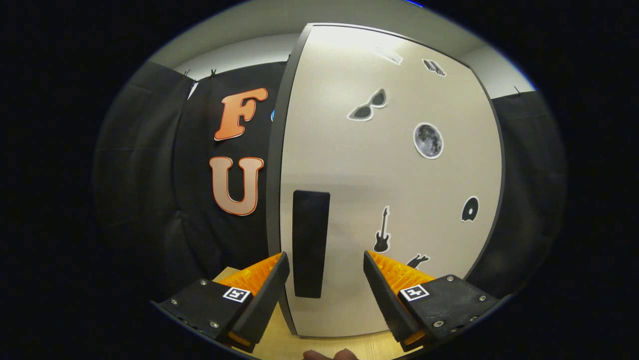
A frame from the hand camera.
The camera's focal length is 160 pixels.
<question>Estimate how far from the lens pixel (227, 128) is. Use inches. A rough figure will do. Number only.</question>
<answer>25</answer>
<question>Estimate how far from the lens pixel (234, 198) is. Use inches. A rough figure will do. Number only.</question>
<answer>25</answer>
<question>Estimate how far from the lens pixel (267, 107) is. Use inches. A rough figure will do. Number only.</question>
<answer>25</answer>
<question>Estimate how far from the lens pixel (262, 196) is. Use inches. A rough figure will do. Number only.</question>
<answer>25</answer>
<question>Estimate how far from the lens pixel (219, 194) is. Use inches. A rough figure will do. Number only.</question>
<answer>25</answer>
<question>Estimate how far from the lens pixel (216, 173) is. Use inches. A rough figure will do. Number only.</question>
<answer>25</answer>
